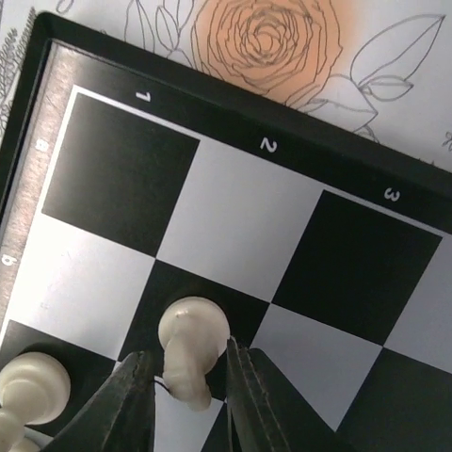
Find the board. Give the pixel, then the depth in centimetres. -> [8, 188], 10.2 centimeters
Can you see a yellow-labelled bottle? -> No.
